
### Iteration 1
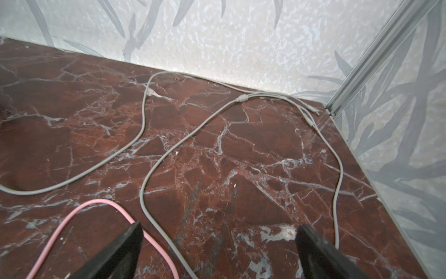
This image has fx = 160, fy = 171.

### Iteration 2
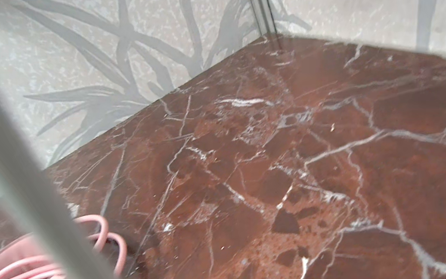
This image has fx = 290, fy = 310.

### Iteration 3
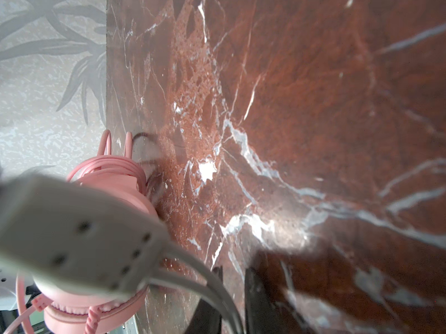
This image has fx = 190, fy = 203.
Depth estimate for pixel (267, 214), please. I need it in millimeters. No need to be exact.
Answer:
86 mm
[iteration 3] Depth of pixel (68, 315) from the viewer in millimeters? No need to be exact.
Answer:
177 mm
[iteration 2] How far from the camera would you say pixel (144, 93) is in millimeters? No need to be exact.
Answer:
688 mm
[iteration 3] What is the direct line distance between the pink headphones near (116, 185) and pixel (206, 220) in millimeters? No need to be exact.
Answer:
112 mm
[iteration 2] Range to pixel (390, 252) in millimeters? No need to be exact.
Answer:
180 mm
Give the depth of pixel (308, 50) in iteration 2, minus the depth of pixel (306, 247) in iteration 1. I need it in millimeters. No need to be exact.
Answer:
427 mm
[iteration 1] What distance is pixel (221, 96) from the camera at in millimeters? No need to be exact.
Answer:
375 mm
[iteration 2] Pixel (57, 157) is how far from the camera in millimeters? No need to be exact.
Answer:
661 mm
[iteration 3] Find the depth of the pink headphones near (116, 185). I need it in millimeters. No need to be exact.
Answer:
191 mm
